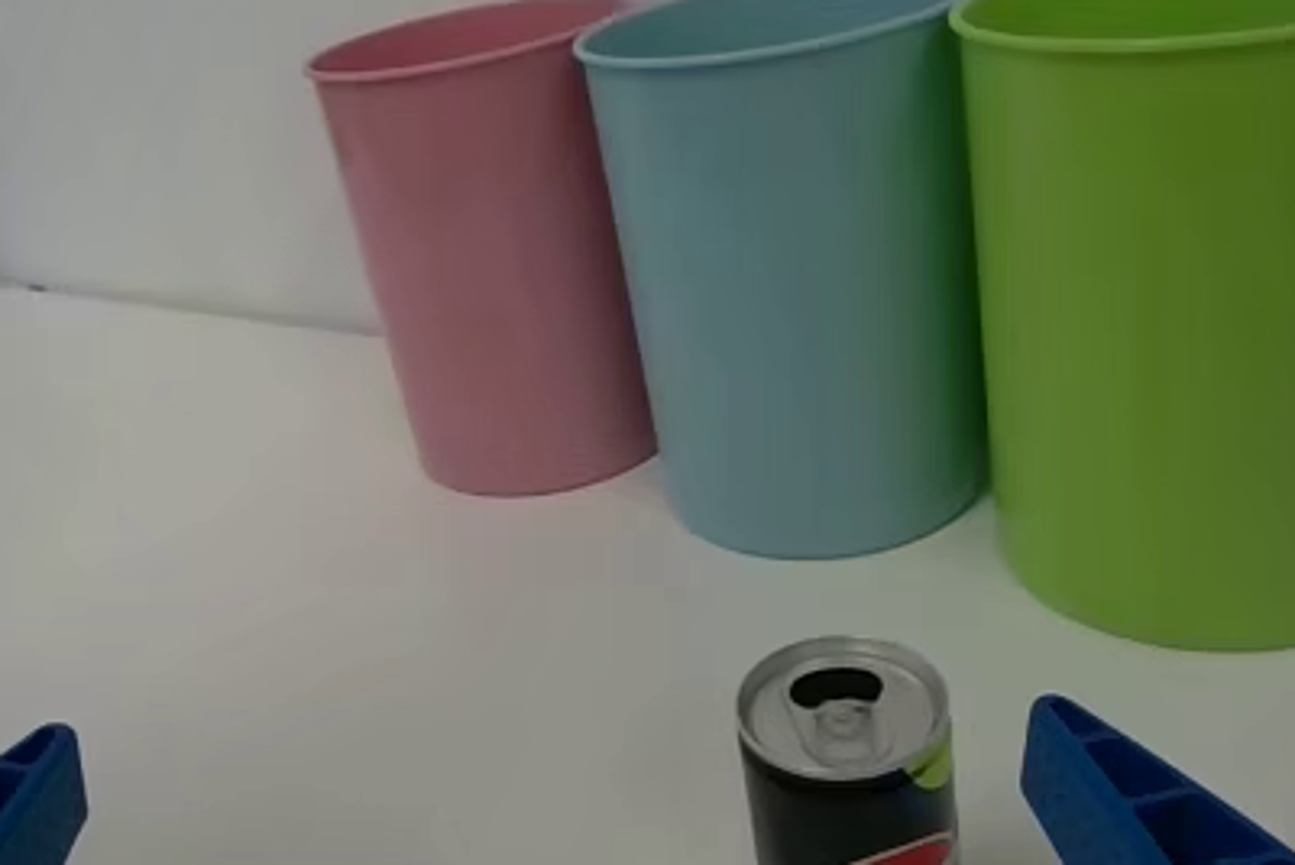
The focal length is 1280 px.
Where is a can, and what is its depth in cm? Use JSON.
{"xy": [856, 850], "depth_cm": 30.1}
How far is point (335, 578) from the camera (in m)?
0.61
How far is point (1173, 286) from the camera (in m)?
0.40
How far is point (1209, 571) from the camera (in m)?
0.44
